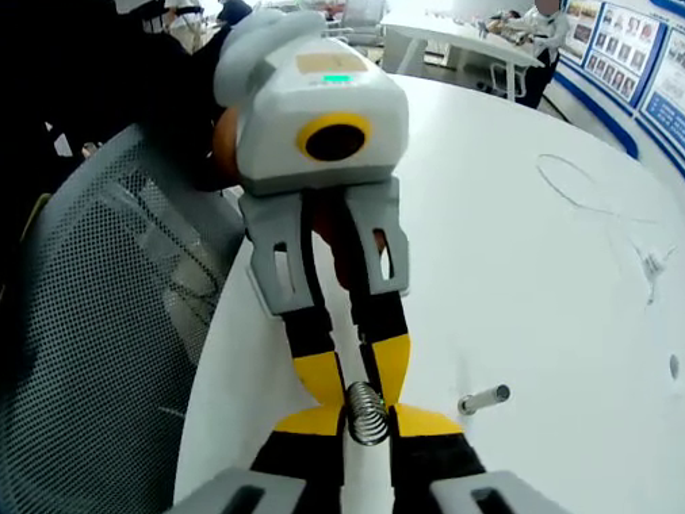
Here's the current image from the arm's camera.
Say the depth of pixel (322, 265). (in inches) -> 10.6
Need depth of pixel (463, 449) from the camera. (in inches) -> 2.4
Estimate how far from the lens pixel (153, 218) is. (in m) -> 0.215
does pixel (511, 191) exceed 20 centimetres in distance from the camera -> yep
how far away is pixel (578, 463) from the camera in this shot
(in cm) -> 13.8
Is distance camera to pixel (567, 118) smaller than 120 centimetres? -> nope
